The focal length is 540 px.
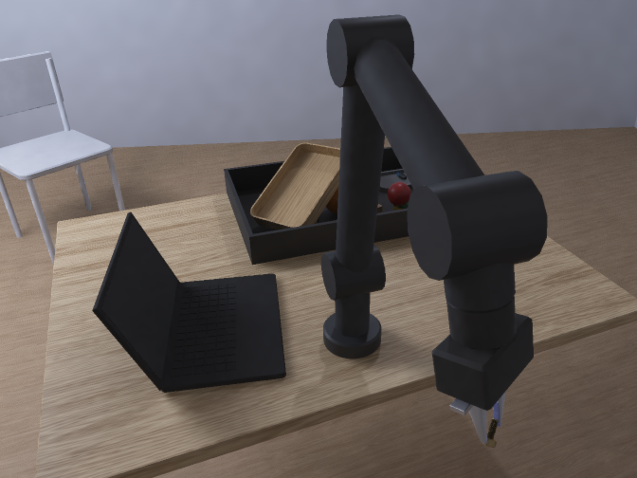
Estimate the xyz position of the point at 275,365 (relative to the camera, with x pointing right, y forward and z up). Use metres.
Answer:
(-0.076, 0.966, -0.223)

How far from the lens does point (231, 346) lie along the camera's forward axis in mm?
1011

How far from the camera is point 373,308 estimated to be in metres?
1.114

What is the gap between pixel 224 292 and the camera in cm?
115.5

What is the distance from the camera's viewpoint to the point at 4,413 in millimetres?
1842

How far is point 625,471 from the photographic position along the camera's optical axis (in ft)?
5.140

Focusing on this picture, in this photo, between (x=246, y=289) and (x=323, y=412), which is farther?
(x=246, y=289)

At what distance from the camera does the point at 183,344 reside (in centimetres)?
102.0

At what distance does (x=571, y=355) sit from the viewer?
78.20 inches

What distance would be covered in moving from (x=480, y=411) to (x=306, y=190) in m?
0.935

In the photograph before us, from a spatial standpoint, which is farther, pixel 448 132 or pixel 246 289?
pixel 246 289

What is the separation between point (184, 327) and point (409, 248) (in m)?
0.558

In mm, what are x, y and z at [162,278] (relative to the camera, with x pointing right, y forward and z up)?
(-314, 1112, -79)

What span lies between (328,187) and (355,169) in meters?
0.545

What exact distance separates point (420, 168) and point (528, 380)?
1.620m

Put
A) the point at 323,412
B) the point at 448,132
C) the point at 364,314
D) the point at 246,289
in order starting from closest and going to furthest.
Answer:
the point at 448,132
the point at 323,412
the point at 364,314
the point at 246,289

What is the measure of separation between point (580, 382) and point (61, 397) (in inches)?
65.25

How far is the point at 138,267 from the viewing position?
1026 mm

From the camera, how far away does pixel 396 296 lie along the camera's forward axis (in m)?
1.148

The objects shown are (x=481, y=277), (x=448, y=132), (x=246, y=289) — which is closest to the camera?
(x=481, y=277)

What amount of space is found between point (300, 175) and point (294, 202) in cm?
9.1

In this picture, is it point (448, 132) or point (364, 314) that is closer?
point (448, 132)

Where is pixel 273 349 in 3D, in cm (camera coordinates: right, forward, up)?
(-8.2, 100.2, -20.2)
